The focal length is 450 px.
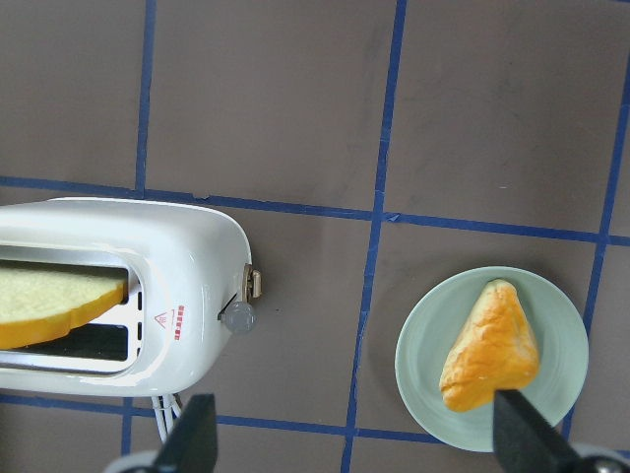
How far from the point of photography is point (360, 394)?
1.625ft

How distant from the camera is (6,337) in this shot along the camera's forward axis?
235mm

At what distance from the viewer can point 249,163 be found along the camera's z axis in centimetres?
46.2

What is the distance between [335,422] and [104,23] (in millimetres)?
475

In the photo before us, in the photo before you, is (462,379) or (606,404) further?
(606,404)

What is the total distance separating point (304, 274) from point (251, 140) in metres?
0.148

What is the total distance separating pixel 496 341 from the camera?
439 millimetres

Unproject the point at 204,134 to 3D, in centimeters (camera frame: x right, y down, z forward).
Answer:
(-11.7, -10.0, 45.8)

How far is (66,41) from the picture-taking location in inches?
17.55

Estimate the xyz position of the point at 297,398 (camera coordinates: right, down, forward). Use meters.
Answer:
(-0.025, 0.180, 0.496)

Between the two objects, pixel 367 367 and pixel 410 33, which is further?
pixel 367 367

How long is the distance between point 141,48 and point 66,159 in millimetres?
135

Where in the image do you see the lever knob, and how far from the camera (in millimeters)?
(237, 316), 334 millimeters

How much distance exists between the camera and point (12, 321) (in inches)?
9.37

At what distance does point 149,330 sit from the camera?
12.53 inches

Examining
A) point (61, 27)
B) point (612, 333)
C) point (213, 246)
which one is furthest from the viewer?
point (612, 333)

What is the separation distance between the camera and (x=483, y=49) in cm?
44.7

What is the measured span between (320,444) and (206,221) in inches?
11.27
